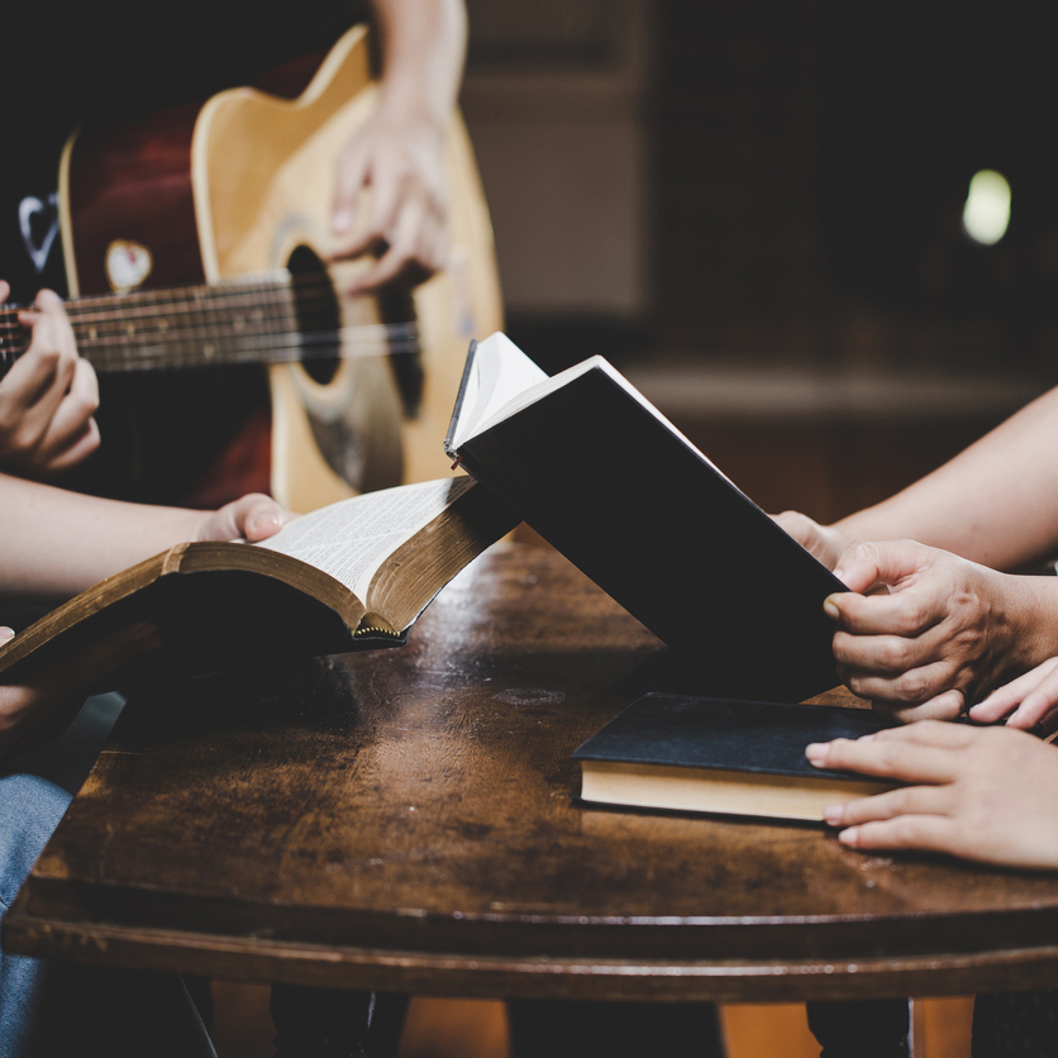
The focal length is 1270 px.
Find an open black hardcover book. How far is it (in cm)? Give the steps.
Pixel: (646, 514)
Edges: (465, 365), (837, 676)
Size in pixels = √((837 − 465)² + (676 − 365)²) = 485 px
True size ≈ 23.6 cm
Distance from the camera = focal length × true size / size in pixels = 1270 × 23.6 / 485 = 61.8 cm
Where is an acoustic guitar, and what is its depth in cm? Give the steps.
Pixel: (277, 273)
Edges: (112, 130), (444, 420)
Size in pixels = √((444 − 112)² + (420 − 130)²) = 441 px
True size ≈ 46.9 cm
Distance from the camera = focal length × true size / size in pixels = 1270 × 46.9 / 441 = 135.1 cm
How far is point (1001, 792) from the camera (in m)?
0.53
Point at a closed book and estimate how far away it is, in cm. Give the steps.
Pixel: (724, 758)
Edges: (575, 758), (899, 784)
Size in pixels = √((899 − 575)² + (784 − 758)²) = 325 px
True size ≈ 14.8 cm
Distance from the camera = focal length × true size / size in pixels = 1270 × 14.8 / 325 = 57.8 cm
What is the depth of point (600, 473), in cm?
60.6
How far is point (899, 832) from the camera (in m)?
0.54
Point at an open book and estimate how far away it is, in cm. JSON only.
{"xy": [273, 586], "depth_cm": 60.2}
